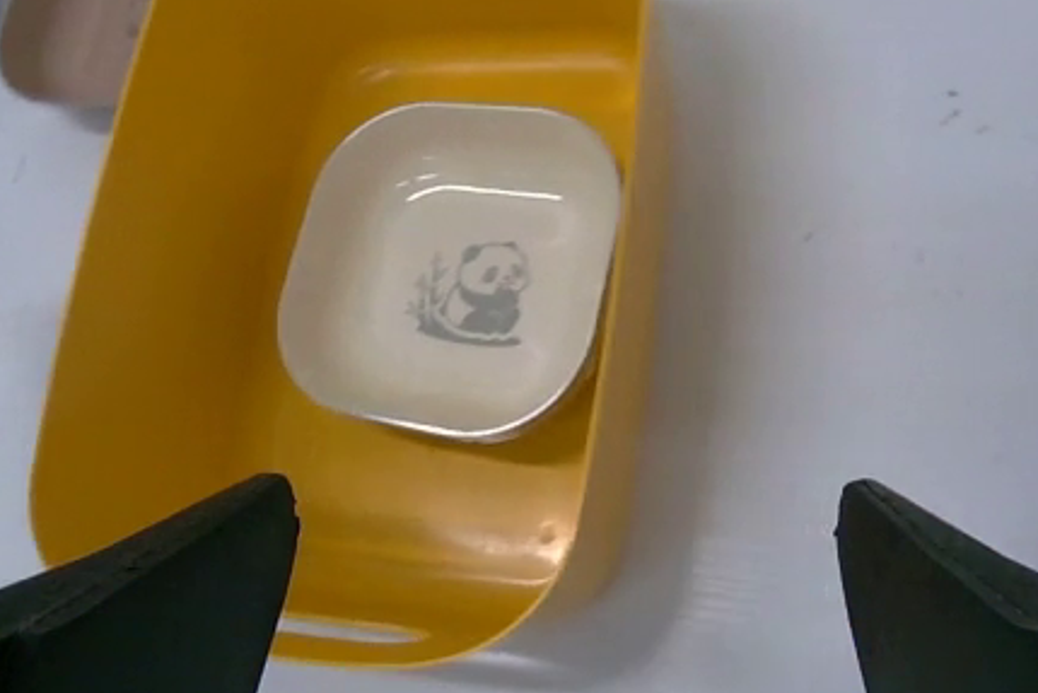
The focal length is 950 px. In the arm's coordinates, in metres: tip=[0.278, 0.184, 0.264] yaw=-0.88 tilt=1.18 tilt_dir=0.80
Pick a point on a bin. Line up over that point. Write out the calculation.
Bin: at (143, 218)
Going straight down, the gripper lands at: (751, 603)
Offset right in the image ≈ -0.225 m
Offset up in the image ≈ 0.147 m
Image right, in the arm's axes = (cos(yaw), sin(yaw)) = (cos(-0.88), sin(-0.88)) = (0.637, -0.771)
Image up, in the arm's axes = (-sin(yaw), cos(yaw)) = (0.771, 0.637)
Move = offset right · image right + offset up · image up = -0.225 · (0.637, -0.771) + 0.147 · (0.771, 0.637) = (-0.030, 0.267) m
Target = tip + move = (0.278, 0.184) + (-0.030, 0.267) = (0.248, 0.451) m
Length of the move = √((-0.030)² + 0.267²) = 0.269 m
Lined up to begin with (within 0.02 m)? 0.269 ≥ 0.02, so no
